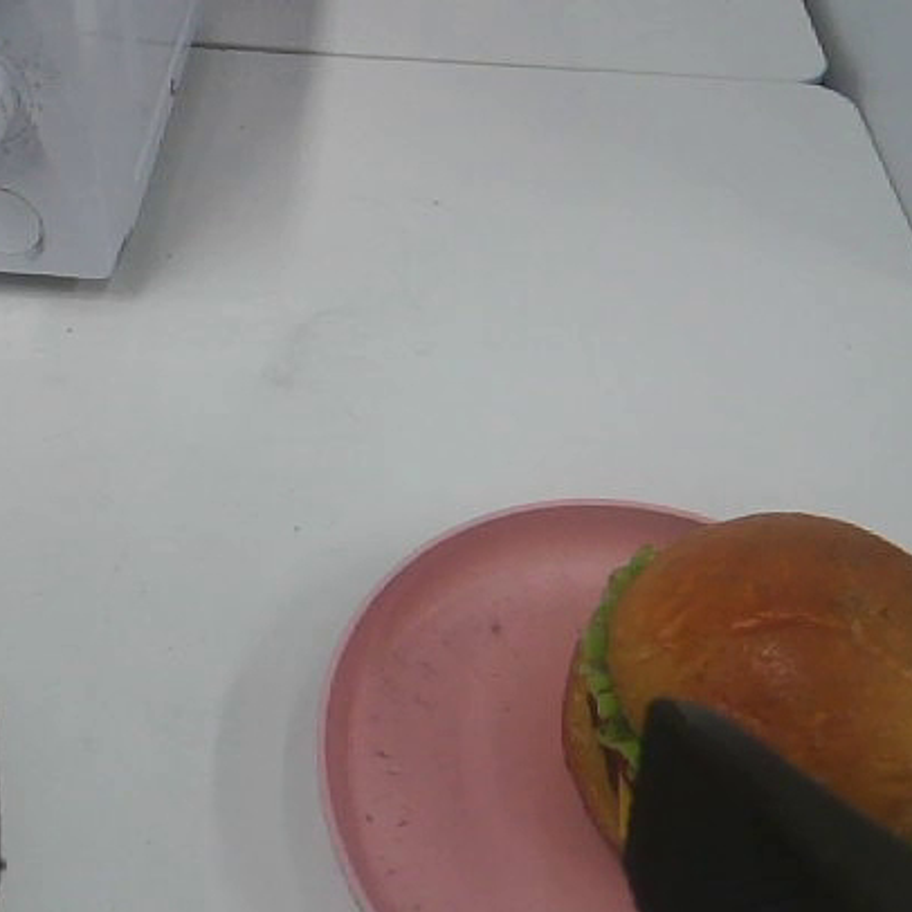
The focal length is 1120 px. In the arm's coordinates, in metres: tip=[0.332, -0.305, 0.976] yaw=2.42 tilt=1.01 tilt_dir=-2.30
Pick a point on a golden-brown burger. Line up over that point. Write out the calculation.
Golden-brown burger: at (794, 663)
Going straight down, the gripper lands: below the image
Offset right in the image ≈ 0.137 m
Offset up in the image ≈ 0.098 m
Image right, in the arm's axes = (cos(yaw), sin(yaw)) = (cos(2.42), sin(2.42)) = (-0.751, 0.661)
Image up, in the arm's axes = (-sin(yaw), cos(yaw)) = (-0.661, -0.751)
Move = offset right × image right + offset up × image up = 0.137 × (-0.751, 0.661) + 0.098 × (-0.661, -0.751) = (-0.168, 0.017) m
Goal = tip + move = (0.332, -0.305) + (-0.168, 0.017) = (0.164, -0.288) m
Length of the move = √((-0.168)² + 0.017²) = 0.169 m
Lined up to begin with (within 0.02 m)? 0.169 ≥ 0.02, so no
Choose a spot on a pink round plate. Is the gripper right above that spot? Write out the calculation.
Pink round plate: at (457, 742)
Going straight down, the gripper lands: below the image
Offset right in the image ≈ 0.061 m
Offset up in the image ≈ 0.118 m
Image right, in the arm's axes = (cos(yaw), sin(yaw)) = (cos(2.42), sin(2.42)) = (-0.751, 0.661)
Image up, in the arm's axes = (-sin(yaw), cos(yaw)) = (-0.661, -0.751)
Move = offset right × image right + offset up × image up = 0.061 × (-0.751, 0.661) + 0.118 × (-0.661, -0.751) = (-0.124, -0.048) m
Goal = tip + move = (0.332, -0.305) + (-0.124, -0.048) = (0.208, -0.353) m
Length of the move = √((-0.124)² + (-0.048)²) = 0.133 m
Lined up (within 0.02 m)? 0.133 ≥ 0.02, so no
